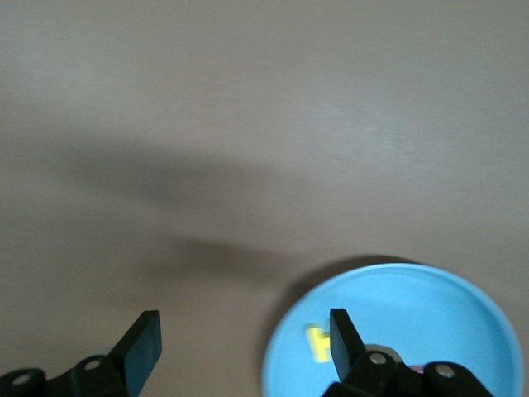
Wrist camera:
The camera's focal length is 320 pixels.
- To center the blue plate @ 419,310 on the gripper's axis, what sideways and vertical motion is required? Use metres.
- Right 0.137 metres, then down 0.042 metres
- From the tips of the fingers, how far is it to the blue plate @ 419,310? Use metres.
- Around 0.170 metres
